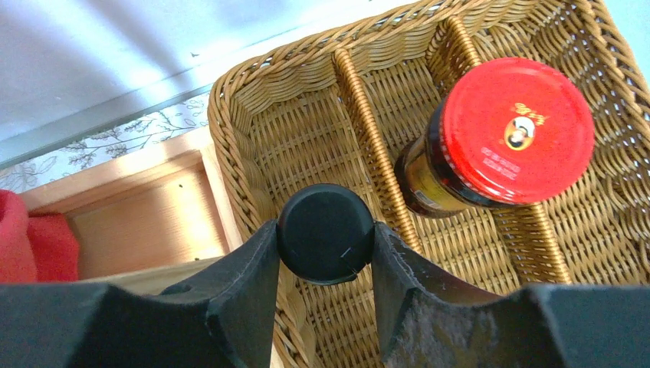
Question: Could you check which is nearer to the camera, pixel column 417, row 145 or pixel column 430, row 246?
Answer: The closer one is pixel column 417, row 145.

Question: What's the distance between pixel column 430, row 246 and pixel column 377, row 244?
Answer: My estimate is 16.7 cm.

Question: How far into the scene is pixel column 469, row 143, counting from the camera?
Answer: Roughly 14.3 cm from the viewpoint.

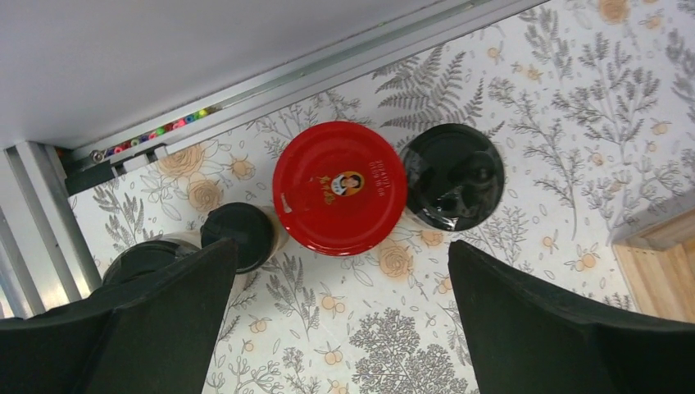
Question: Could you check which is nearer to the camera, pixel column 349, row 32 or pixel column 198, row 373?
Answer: The closer one is pixel column 198, row 373.

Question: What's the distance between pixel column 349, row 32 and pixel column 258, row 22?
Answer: My estimate is 10.2 cm.

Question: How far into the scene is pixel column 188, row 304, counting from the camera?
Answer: Roughly 10.4 cm from the viewpoint.

